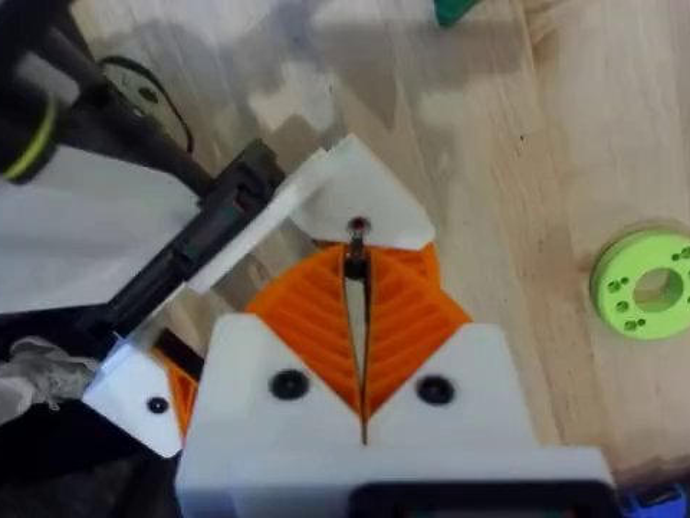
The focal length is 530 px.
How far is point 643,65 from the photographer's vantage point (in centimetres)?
35.7

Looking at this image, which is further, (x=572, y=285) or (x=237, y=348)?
(x=572, y=285)

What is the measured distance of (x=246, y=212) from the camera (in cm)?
19.8

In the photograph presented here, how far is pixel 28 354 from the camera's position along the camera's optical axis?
1.467m

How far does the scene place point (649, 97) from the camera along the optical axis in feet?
1.197

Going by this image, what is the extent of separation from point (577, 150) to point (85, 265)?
33.7 centimetres

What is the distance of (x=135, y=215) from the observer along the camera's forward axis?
0.173m

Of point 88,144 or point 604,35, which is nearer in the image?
point 88,144

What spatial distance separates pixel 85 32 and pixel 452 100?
0.836 feet

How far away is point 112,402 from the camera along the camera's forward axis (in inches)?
9.68

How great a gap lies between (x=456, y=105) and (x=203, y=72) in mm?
178

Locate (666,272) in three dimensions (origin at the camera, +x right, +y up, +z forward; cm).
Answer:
(25.3, -1.1, 41.0)

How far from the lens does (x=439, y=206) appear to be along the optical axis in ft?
1.300

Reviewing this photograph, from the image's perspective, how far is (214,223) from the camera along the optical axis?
20.0 centimetres

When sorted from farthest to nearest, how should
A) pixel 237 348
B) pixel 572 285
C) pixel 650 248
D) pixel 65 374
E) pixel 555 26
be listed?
pixel 65 374
pixel 572 285
pixel 650 248
pixel 555 26
pixel 237 348

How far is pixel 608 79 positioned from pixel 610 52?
1.8 centimetres

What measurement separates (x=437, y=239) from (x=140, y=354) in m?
0.240

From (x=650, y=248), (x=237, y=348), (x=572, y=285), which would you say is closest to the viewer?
(x=237, y=348)

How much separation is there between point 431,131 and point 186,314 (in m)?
0.244

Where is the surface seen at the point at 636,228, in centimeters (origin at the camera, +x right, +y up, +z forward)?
(22.4, 2.4, 40.0)

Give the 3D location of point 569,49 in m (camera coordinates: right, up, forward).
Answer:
(0.154, 0.143, 0.354)

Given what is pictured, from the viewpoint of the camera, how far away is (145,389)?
0.246 meters

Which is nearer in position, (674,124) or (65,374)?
(674,124)
